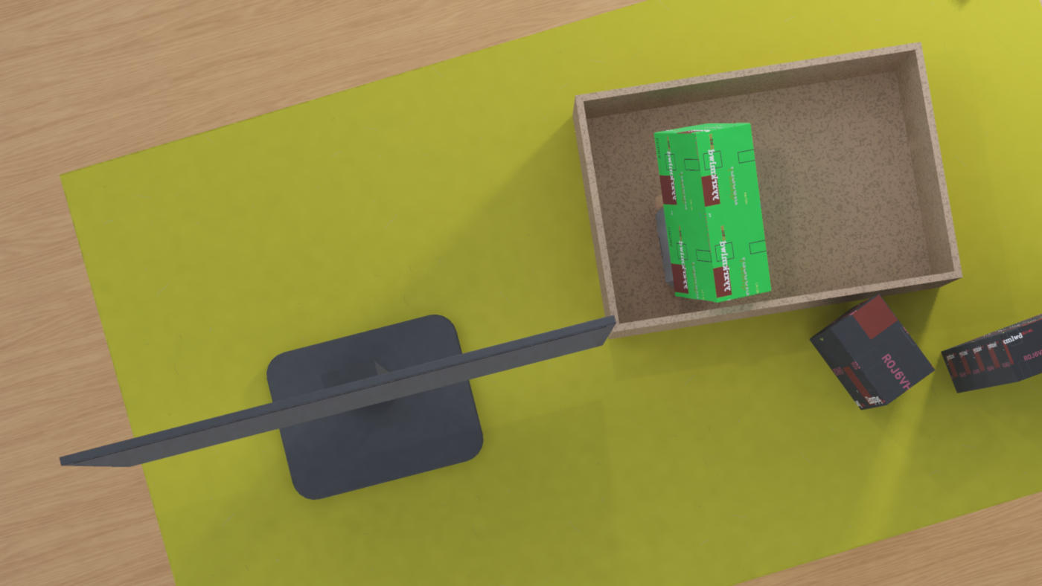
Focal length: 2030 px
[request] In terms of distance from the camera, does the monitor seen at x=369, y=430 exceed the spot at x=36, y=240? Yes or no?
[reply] no
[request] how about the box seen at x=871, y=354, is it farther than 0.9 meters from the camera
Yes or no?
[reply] yes
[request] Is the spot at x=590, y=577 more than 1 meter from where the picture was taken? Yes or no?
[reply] yes
